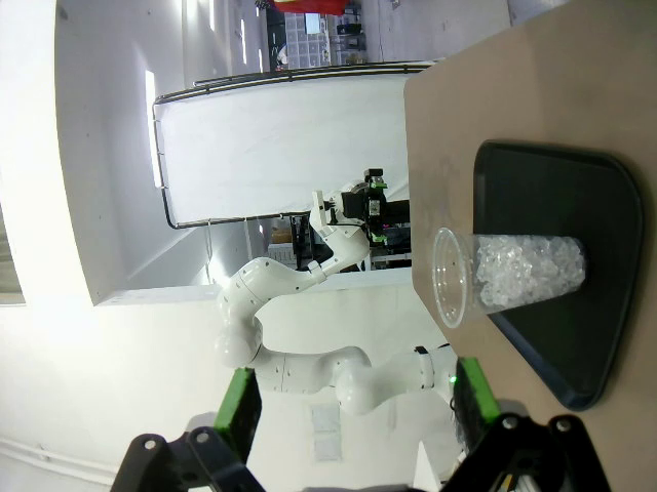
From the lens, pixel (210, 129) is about 2.256 metres away.
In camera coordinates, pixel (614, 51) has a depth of 0.208 metres.
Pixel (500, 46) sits 0.397 metres from the camera.
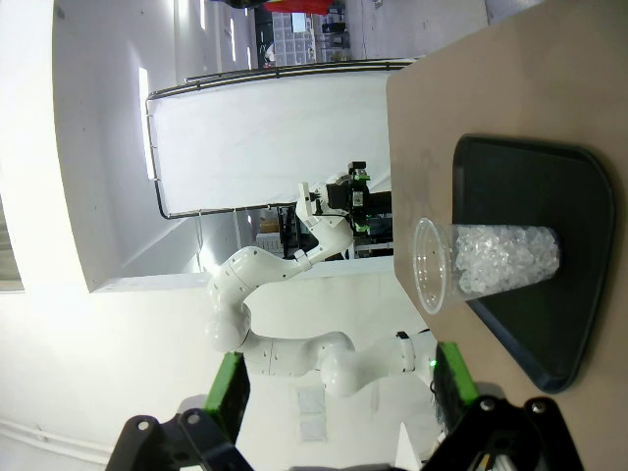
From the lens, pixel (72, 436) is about 2.114 metres away.
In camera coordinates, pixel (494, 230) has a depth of 0.309 metres.
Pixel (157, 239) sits 3.094 metres from the camera.
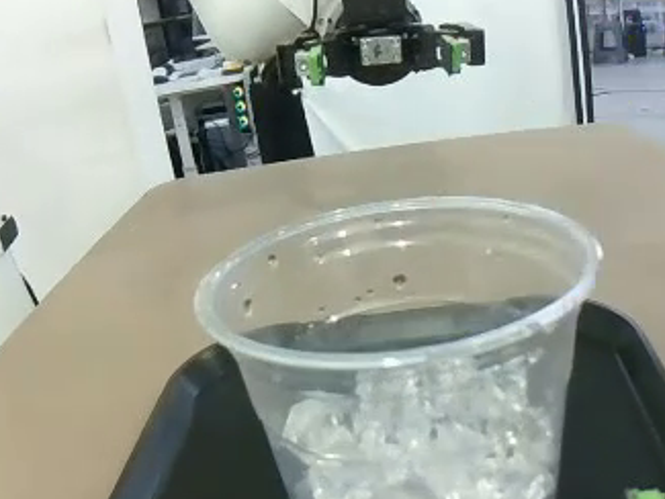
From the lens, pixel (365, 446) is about 0.145 metres away.
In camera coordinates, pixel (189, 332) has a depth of 0.492 metres.
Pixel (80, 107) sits 1.643 metres from the camera.
